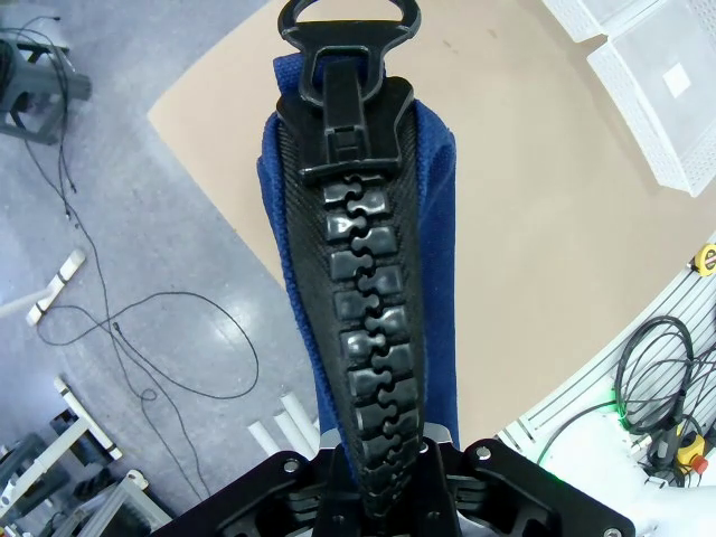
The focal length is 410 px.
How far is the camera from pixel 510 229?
1.437ft

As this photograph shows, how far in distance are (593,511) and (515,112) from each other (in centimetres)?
42.9

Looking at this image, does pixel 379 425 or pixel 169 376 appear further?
pixel 169 376

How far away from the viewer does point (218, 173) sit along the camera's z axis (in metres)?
0.431

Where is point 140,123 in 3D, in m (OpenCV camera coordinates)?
(-0.782, -0.541, 1.253)

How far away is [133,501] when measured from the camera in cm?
144.8

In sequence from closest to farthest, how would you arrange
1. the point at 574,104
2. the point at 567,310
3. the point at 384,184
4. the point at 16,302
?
1. the point at 384,184
2. the point at 574,104
3. the point at 567,310
4. the point at 16,302

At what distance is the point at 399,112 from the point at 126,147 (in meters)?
1.512

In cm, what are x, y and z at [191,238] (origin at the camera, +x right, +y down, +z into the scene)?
(-57.2, -11.9, 132.8)

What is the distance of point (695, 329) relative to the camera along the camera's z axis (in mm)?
609

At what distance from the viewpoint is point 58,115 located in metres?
1.168

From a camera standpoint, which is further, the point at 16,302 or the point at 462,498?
the point at 16,302

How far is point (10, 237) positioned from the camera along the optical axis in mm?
1352

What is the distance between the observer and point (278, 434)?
1.485 metres

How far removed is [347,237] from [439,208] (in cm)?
5.3

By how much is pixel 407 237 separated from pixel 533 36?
450 mm

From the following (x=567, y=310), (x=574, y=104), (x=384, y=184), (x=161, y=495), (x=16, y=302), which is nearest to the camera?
(x=384, y=184)

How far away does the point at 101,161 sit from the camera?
1.281 m

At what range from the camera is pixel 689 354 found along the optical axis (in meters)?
0.612

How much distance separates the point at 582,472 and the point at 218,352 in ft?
4.071

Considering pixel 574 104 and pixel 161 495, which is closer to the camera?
pixel 574 104

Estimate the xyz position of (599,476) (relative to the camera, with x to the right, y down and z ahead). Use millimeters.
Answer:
(393, 329, 513)

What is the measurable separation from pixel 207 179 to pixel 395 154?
1.306 ft
